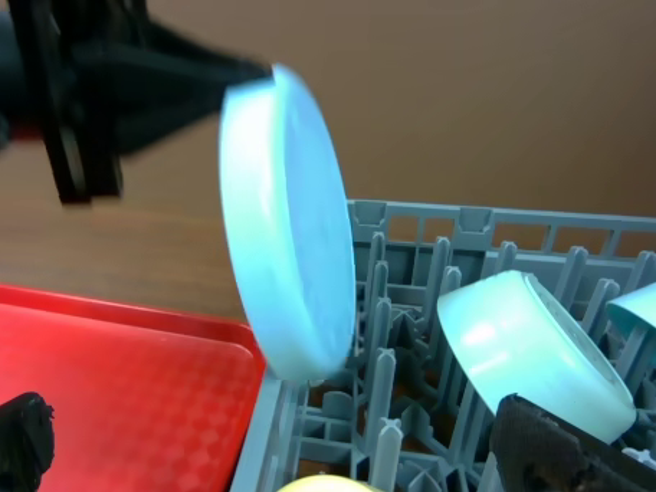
Which is at a greater distance from the camera, the surface at column 494, row 337 or the plate @ column 284, row 220? The surface at column 494, row 337
Say whether the surface at column 445, row 95 is located less than 90 centimetres from the camera that shot this. Yep
Judge whether the surface at column 45, row 383 lies more than 60 centimetres away from the camera. Nope
farther from camera: the surface at column 541, row 274 or the surface at column 360, row 51? The surface at column 360, row 51
The surface at column 272, row 379 is how far from the camera in cm? Round it. Write numbers in words. Twenty-three centimetres
For this image, determine the depth of the surface at column 603, row 396. Answer in cm. Round it. Write numbers in words. Twenty-four centimetres
